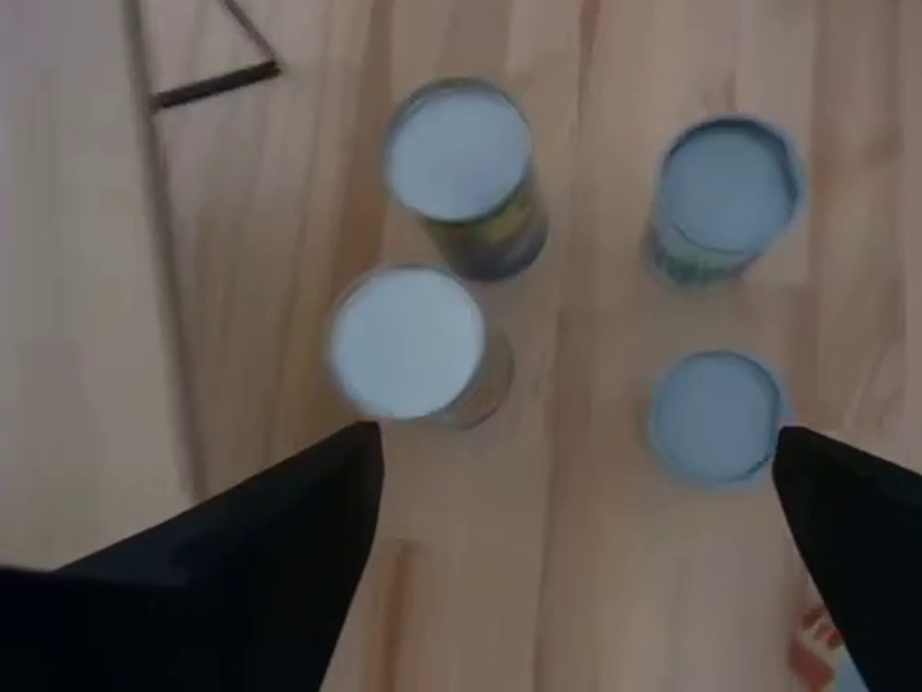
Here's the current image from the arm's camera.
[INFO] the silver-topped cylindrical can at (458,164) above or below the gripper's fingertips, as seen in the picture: Above.
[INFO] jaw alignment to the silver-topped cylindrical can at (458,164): 45 millimeters to the left, 40 millimeters up.
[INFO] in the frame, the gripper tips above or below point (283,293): Below.
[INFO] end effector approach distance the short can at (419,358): 147 millimeters.
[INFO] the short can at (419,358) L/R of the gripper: Left.
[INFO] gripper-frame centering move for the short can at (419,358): 59 millimeters to the left, 36 millimeters down.
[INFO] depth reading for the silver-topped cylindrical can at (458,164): 273 millimeters.
